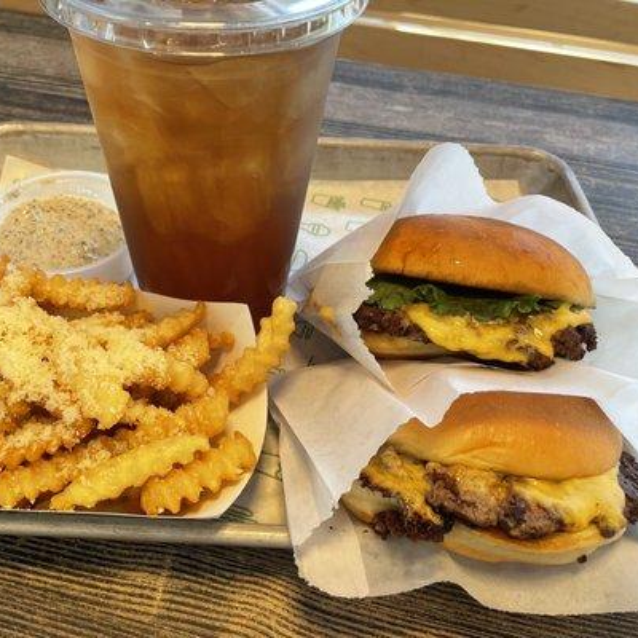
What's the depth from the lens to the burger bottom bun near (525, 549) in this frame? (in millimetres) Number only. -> 445
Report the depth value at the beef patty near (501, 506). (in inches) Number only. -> 17.7
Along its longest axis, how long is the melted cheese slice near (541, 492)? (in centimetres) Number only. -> 10.3
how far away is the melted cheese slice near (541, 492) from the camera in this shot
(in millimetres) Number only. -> 457
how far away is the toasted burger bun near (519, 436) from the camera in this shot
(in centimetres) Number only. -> 45.9
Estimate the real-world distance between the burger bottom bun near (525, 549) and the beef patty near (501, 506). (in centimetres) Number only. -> 1.8
